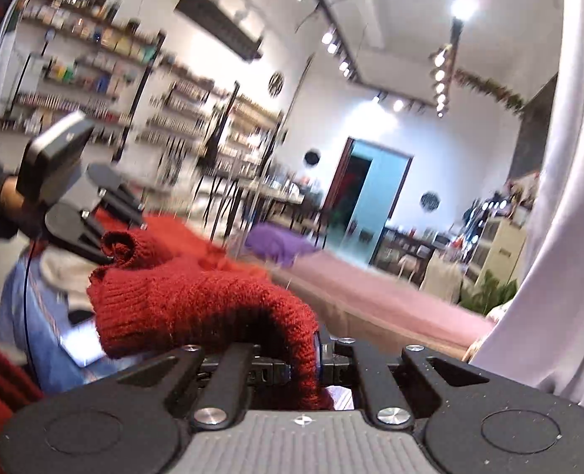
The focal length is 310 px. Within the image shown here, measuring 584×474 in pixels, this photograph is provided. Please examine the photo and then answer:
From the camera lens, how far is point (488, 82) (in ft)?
10.630

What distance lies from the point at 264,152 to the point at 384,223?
94.57 inches

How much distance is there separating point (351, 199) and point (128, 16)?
178.72 inches

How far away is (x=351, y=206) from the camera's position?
5525mm

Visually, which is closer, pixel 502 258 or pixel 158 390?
pixel 158 390

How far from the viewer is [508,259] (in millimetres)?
2268

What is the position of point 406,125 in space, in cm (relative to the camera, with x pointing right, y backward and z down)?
(193.4, -486.2, -193.5)

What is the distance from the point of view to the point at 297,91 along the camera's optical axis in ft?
17.487

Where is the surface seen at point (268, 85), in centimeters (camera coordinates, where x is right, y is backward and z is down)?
(-39.1, -454.6, -240.1)

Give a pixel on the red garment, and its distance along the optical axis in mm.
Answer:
[196, 303], 106 mm

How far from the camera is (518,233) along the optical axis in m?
2.231

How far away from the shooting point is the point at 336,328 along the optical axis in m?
1.154

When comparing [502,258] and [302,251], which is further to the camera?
[502,258]

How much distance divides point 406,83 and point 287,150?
2.469 m

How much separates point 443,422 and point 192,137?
4011 mm

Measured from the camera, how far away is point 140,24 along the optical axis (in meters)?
2.224

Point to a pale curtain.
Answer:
(577, 227)

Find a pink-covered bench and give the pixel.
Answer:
[389, 303]

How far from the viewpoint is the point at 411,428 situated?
0.051 meters

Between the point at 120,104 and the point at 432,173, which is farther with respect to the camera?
the point at 432,173
